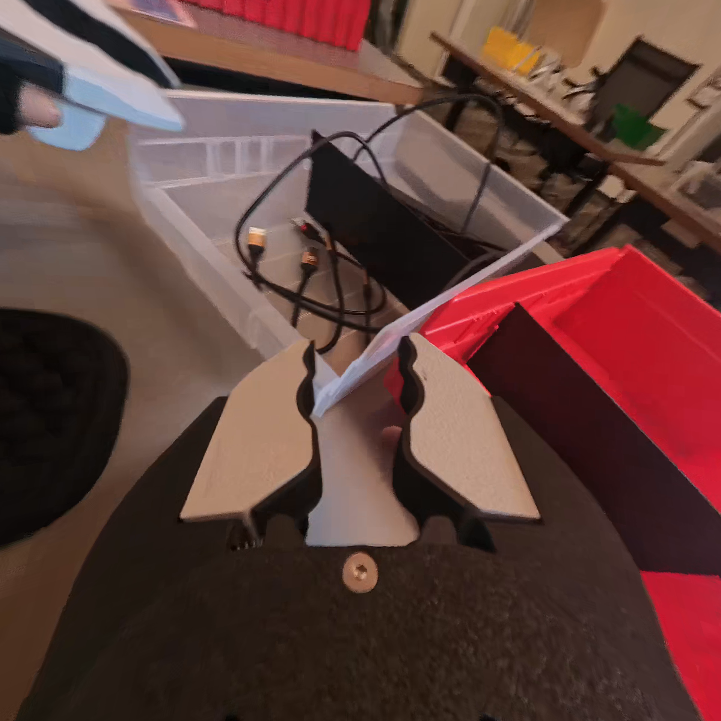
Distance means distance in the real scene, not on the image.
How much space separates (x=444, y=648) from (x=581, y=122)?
199.7 cm

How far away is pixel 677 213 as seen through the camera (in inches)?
42.79

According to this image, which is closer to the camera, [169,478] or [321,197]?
[169,478]

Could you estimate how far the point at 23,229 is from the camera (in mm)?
218

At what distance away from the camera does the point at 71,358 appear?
0.163m

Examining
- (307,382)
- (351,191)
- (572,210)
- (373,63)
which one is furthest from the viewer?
(572,210)

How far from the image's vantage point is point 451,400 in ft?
0.299

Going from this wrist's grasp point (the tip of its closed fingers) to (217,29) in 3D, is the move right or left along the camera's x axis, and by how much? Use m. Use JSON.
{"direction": "left", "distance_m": 0.195}

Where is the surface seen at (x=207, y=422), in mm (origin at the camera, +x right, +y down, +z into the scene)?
(-43, 17, 84)

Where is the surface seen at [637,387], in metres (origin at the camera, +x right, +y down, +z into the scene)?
(0.295, 0.029, 0.322)

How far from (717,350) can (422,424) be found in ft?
1.160

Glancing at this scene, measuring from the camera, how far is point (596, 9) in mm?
1239

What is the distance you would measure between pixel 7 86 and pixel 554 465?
0.266 meters

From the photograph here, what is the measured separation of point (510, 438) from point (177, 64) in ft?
1.987

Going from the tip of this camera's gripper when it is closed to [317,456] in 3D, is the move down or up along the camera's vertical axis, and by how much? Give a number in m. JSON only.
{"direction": "down", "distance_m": 0.032}

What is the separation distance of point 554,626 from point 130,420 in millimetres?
206

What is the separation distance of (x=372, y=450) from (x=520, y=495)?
5.94 inches

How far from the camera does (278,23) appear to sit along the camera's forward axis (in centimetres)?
49.7

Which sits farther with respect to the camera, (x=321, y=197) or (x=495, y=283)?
(x=321, y=197)

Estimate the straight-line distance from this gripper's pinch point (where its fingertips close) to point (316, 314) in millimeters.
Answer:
115

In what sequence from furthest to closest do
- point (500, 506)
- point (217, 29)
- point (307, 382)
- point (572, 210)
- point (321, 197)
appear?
point (572, 210)
point (217, 29)
point (321, 197)
point (307, 382)
point (500, 506)

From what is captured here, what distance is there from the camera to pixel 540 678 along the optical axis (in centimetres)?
3.9

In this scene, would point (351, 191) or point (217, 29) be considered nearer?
point (351, 191)

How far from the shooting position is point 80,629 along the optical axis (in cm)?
4.7

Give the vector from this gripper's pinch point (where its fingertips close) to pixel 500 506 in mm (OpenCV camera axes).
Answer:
(30, 39, -81)

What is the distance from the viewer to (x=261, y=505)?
0.064m

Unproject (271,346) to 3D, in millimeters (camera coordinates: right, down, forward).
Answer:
(-51, -8, 174)
